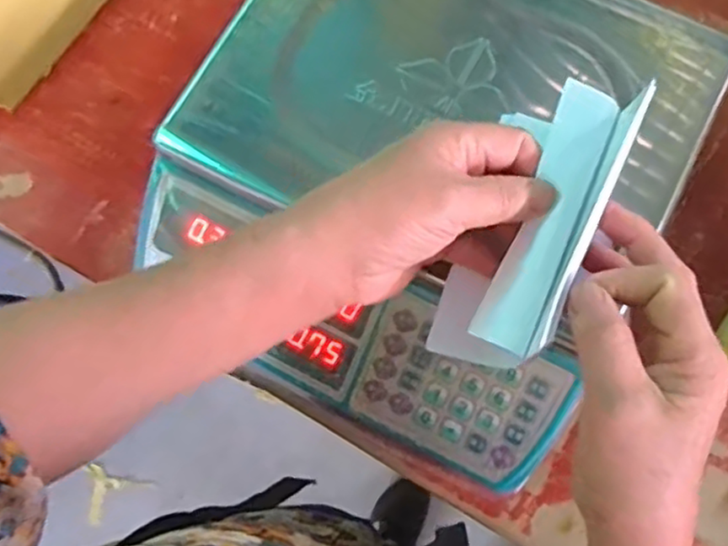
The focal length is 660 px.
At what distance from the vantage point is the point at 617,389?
0.26 metres

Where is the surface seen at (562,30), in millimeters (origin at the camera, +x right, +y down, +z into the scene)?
(129, -153, 410)

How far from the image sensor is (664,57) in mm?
393

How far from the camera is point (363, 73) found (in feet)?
1.38

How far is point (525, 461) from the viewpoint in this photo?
39.1 cm

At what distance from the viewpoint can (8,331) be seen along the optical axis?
12.51 inches

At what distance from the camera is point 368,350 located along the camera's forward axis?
16.47 inches

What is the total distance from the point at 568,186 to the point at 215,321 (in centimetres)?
18.0

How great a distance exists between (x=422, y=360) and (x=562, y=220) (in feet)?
0.43

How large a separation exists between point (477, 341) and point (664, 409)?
0.12 m

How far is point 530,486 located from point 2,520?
0.960 ft

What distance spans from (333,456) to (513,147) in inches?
38.79

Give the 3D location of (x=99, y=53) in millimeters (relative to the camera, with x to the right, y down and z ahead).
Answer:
(-197, -170, 574)

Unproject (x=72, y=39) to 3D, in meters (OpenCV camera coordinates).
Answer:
(-0.218, -0.181, 0.579)

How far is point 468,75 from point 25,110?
1.166 ft

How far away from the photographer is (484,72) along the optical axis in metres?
0.41

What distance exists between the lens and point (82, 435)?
0.33m

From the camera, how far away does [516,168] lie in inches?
12.94
